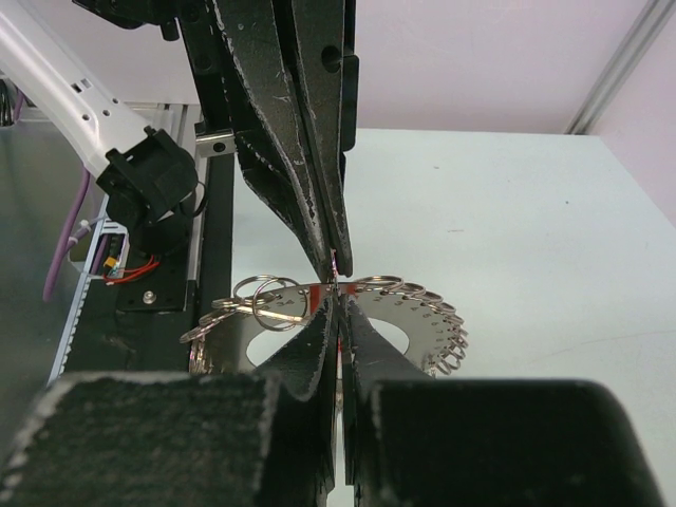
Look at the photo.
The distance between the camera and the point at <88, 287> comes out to 467mm.
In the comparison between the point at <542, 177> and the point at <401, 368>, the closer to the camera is the point at <401, 368>.
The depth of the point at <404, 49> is 715mm.
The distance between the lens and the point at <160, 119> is 696mm.
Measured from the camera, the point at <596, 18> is 680mm away.
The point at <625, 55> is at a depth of 722mm.
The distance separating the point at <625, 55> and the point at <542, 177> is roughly 268mm.
